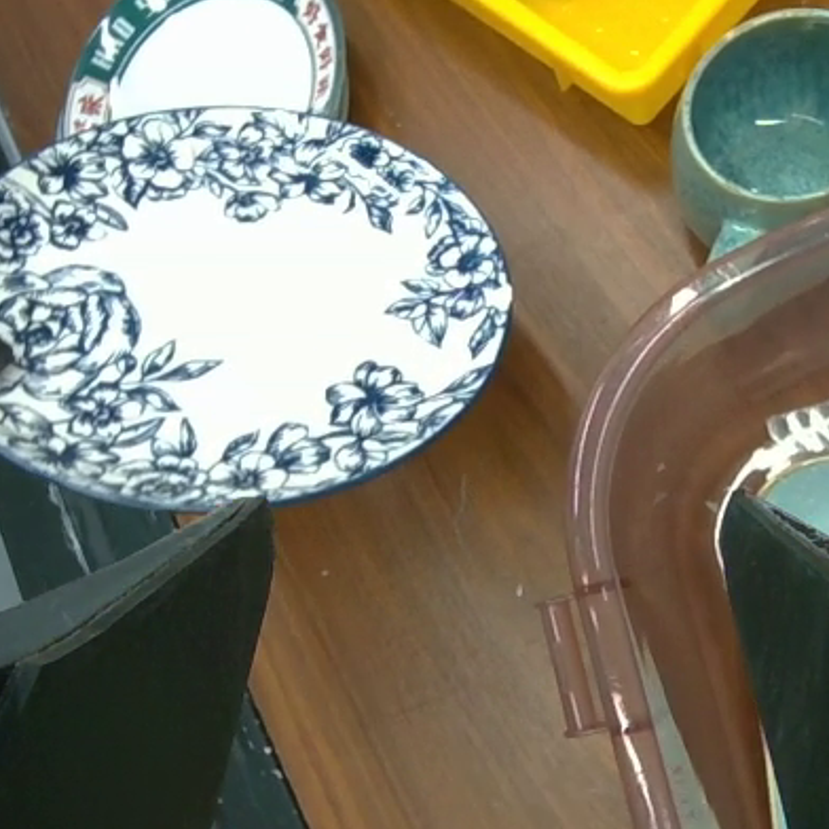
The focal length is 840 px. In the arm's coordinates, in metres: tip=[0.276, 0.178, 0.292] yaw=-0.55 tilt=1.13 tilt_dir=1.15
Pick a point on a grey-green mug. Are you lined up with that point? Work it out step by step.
Grey-green mug: pixel (794, 111)
Going straight down, the gripper lands at: (602, 554)
Offset right in the picture ≈ 0.083 m
Offset up in the picture ≈ 0.226 m
Picture right, in the arm's axes = (cos(yaw), sin(yaw)) = (cos(-0.55), sin(-0.55)) = (0.853, -0.523)
Picture up, in the arm's axes = (-sin(yaw), cos(yaw)) = (0.523, 0.853)
Move = offset right × picture right + offset up × picture up = 0.083 × (0.853, -0.523) + 0.226 × (0.523, 0.853) = (0.189, 0.149) m
Target = tip + move = (0.276, 0.178) + (0.189, 0.149) = (0.465, 0.327) m
Distance to move = √(0.189² + 0.149²) = 0.241 m
Lined up (within 0.02 m)? 0.241 ≥ 0.02, so no
